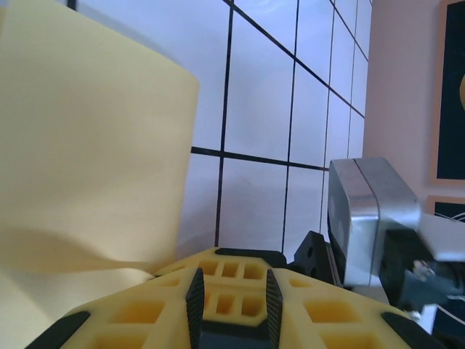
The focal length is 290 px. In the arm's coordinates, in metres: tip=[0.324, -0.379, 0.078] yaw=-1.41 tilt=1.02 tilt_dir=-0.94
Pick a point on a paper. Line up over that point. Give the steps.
Paper: pixel (97, 110)
Going straight down, the gripper lands at: (115, 244)
Error right in the image: about -0.006 m
Error up in the image: about 0.061 m
Image right, in the arm's axes = (cos(yaw), sin(yaw)) = (cos(-1.41), sin(-1.41)) = (0.160, -0.987)
Image up, in the arm's axes = (-sin(yaw), cos(yaw)) = (0.987, 0.160)
Move = error right * image right + error up * image up = -0.006 * (0.160, -0.987) + 0.061 * (0.987, 0.160) = (0.059, 0.016) m
Goal = tip + move = (0.324, -0.379) + (0.059, 0.016) = (0.383, -0.363) m
Distance to move = sqrt(0.059^2 + 0.016^2) = 0.061 m
Lined up already (within 0.02 m)? 0.061 >= 0.02, so no
